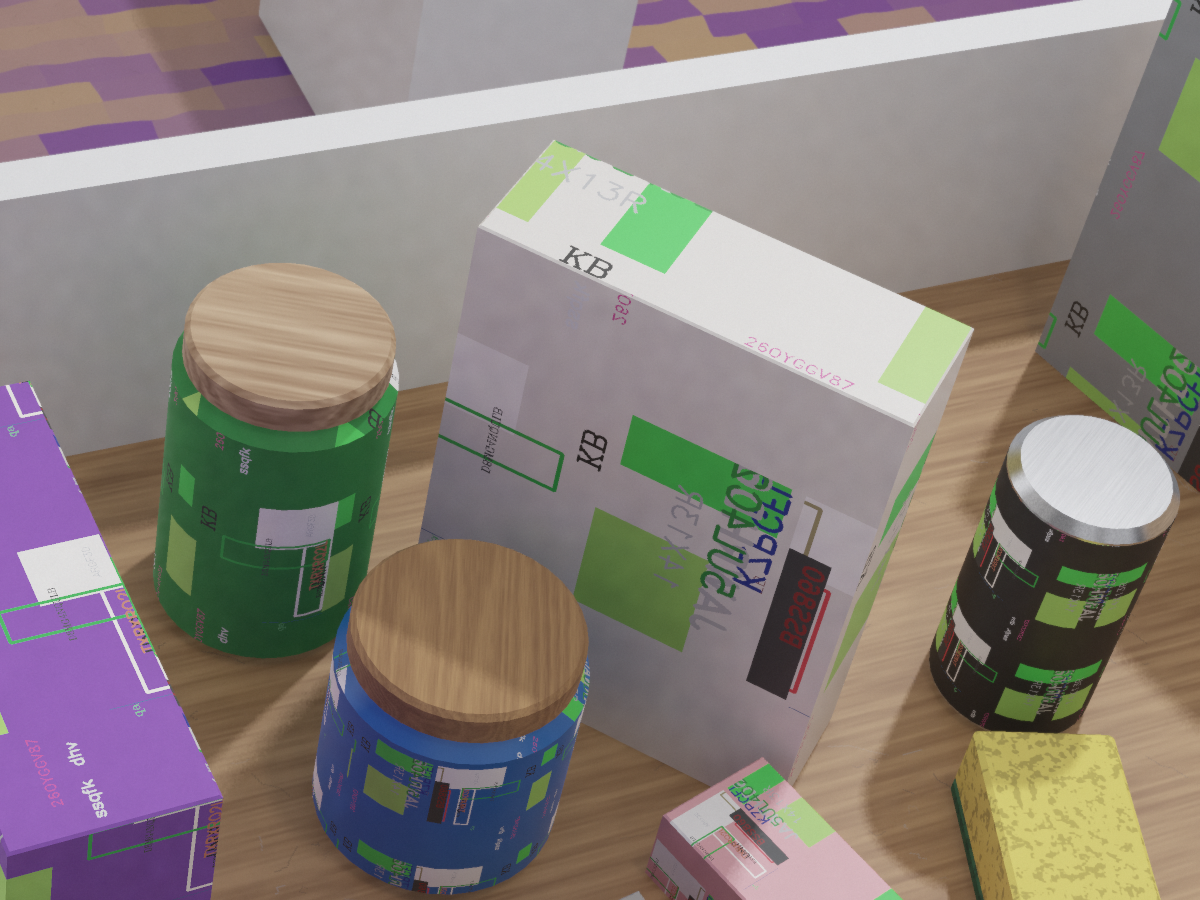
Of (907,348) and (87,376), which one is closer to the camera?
(907,348)

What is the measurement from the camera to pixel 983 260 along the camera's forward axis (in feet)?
4.19

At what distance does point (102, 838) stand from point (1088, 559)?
42.5 cm

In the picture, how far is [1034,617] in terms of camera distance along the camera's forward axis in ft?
3.40

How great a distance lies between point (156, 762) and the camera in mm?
740

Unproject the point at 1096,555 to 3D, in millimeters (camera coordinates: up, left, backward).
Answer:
(-38, -181, -1009)

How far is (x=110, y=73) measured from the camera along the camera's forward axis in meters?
2.41

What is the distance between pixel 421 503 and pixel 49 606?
362 millimetres

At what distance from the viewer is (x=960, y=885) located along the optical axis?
1034 mm

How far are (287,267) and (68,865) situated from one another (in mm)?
328

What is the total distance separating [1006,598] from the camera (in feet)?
3.41

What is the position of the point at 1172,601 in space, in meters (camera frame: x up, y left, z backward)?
(-0.063, -0.239, -1.158)

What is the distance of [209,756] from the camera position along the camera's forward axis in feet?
3.33

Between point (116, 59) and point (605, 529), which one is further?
point (116, 59)

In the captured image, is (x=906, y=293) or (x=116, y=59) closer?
(x=906, y=293)

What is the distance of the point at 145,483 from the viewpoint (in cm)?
110.4

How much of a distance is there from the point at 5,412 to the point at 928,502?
47.6 cm
